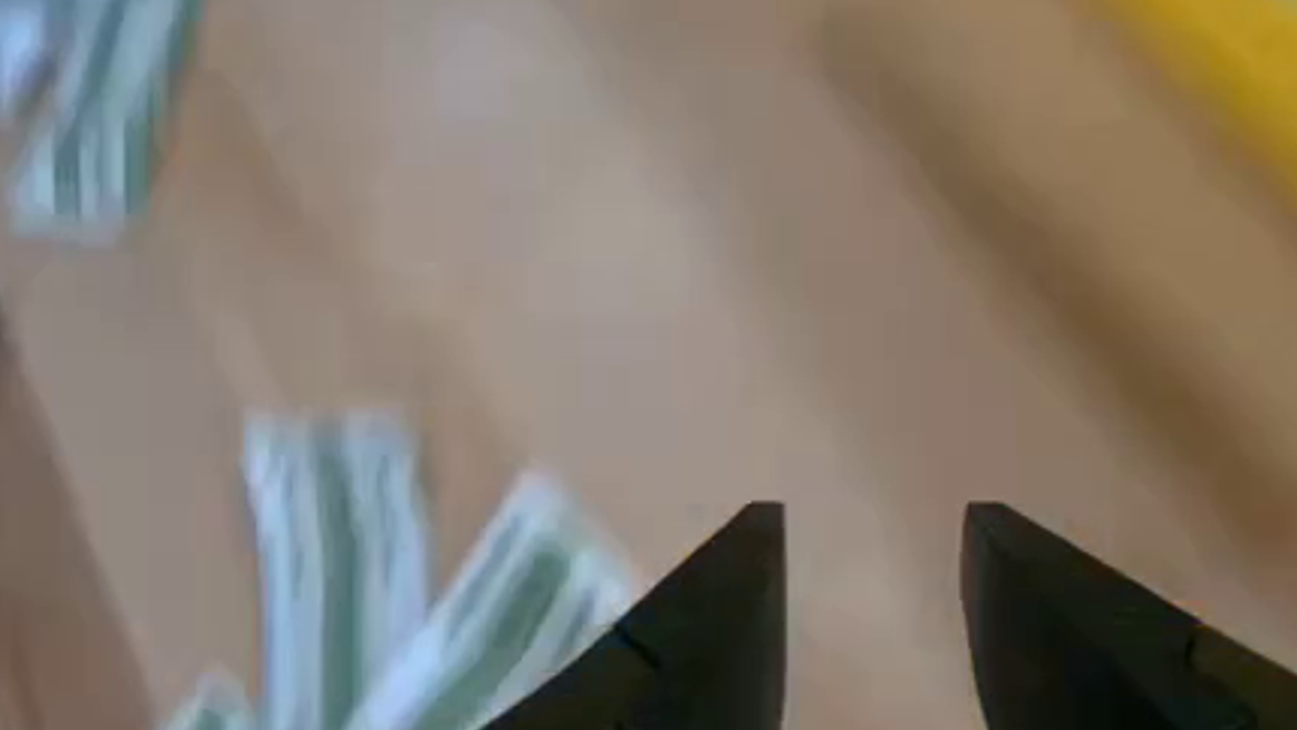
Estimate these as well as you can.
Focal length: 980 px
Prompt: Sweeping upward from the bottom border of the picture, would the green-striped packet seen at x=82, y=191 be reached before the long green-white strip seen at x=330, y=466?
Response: no

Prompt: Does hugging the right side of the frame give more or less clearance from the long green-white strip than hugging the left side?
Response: more

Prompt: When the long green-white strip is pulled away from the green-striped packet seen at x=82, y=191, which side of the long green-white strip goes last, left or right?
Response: left

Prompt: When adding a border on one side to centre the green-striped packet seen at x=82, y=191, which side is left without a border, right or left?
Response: right

